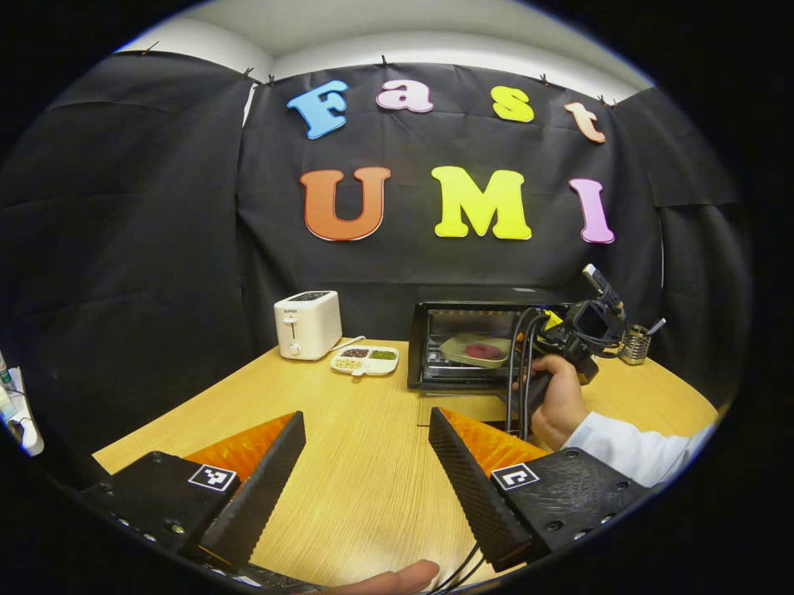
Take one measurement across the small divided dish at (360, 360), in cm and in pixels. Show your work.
Real span ≈ 14.7 cm
Edge pixels: (331, 361), (397, 361)
Span in pixels = 397 − 331 = 66 px
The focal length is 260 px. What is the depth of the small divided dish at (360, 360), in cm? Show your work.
Distance = focal length × real span ÷ span in pixels = 260 × 14.7 ÷ 66 = 57.9 cm
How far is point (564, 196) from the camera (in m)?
0.665
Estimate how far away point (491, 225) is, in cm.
75.5
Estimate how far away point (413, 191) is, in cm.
77.3
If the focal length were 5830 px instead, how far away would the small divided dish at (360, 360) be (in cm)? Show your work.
Distance = focal length × real span ÷ span in pixels = 5830 × 14.7 ÷ 66 = 1298.5 cm
